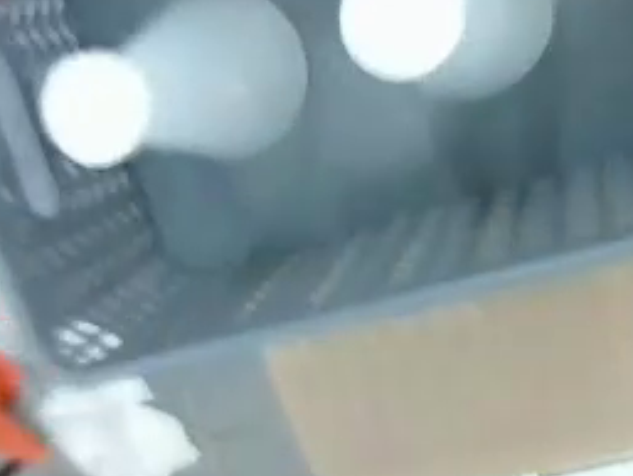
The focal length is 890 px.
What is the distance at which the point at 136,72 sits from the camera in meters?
0.317

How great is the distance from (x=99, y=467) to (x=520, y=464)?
129.2cm

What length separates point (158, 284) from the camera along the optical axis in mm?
454

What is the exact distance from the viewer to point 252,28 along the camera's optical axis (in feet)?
1.275

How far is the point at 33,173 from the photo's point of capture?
398 mm

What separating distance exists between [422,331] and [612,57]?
0.168 meters

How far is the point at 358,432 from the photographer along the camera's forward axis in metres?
0.484

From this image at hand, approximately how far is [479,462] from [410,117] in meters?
0.189

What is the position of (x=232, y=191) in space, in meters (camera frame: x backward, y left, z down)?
(-0.461, 0.043, -0.024)

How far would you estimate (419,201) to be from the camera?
432mm

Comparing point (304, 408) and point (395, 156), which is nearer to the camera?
point (395, 156)

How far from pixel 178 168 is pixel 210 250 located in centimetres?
4.6

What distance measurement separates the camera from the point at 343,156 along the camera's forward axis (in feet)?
1.436

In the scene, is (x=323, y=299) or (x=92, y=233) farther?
(x=92, y=233)

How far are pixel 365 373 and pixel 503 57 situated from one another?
0.638 ft

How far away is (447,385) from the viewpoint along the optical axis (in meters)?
0.462

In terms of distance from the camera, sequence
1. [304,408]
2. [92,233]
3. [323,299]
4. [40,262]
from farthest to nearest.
[304,408]
[92,233]
[40,262]
[323,299]

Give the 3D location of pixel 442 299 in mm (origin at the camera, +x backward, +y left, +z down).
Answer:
(-313, -44, 21)

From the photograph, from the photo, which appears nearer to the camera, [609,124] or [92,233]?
[609,124]

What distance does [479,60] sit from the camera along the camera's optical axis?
34.2 centimetres

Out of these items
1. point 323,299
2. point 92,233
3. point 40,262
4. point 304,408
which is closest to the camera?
point 323,299

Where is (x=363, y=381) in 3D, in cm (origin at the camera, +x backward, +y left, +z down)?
(-47.6, -2.5, 7.6)

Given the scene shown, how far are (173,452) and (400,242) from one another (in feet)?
4.162
